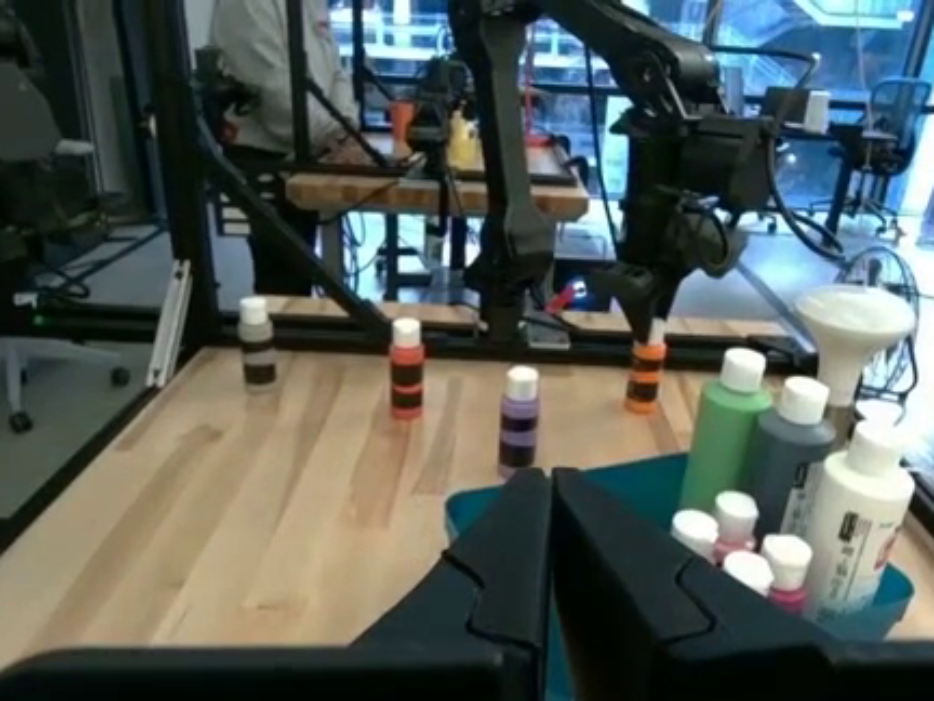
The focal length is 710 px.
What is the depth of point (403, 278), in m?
2.92
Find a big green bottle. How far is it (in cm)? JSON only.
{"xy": [731, 403], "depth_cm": 47.9}
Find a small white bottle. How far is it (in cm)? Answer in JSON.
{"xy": [695, 522], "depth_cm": 41.3}
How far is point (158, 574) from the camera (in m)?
0.49
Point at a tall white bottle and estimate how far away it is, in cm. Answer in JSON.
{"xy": [868, 487], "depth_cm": 39.1}
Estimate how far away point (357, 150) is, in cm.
184.4
